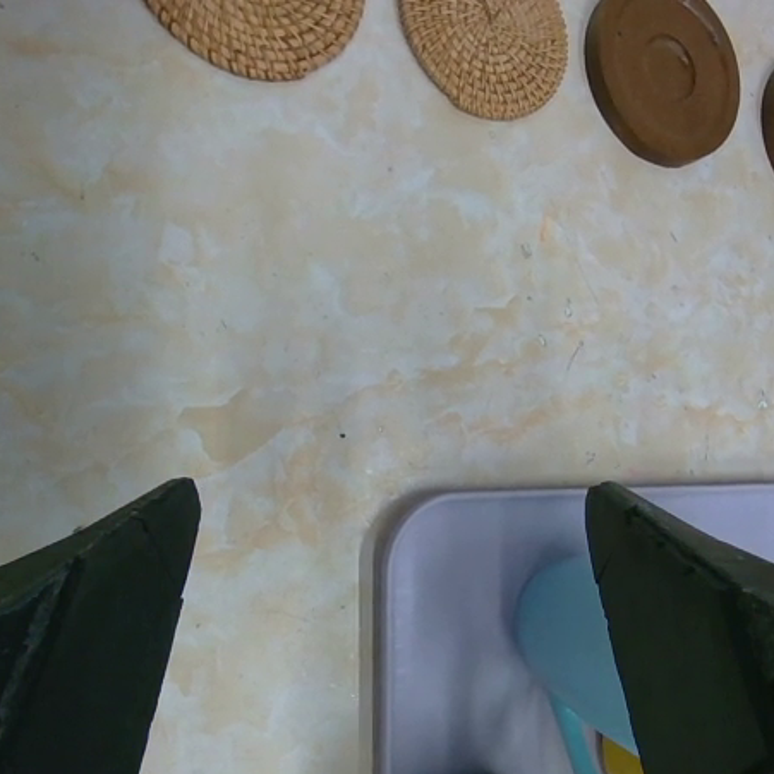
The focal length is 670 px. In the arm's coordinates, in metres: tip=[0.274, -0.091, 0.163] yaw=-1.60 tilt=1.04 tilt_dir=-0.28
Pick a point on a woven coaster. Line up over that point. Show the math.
Woven coaster: pixel (491, 52)
Going straight down, the gripper lands at: (262, 498)
Gap right in the picture ≈ 0.110 m
Gap up in the picture ≈ 0.226 m
Picture right, in the arm's axes = (cos(yaw), sin(yaw)) = (cos(-1.60), sin(-1.60)) = (-0.029, -1.000)
Picture up, in the arm's axes = (-sin(yaw), cos(yaw)) = (1.000, -0.029)
Move = gap right * picture right + gap up * picture up = 0.110 * (-0.029, -1.000) + 0.226 * (1.000, -0.029) = (0.223, -0.117) m
New position = tip + move = (0.274, -0.091) + (0.223, -0.117) = (0.497, -0.208) m
Distance to move = sqrt(0.223^2 + (-0.117)^2) = 0.252 m
Lined up to begin with (within 0.02 m)? 0.252 >= 0.02, so no
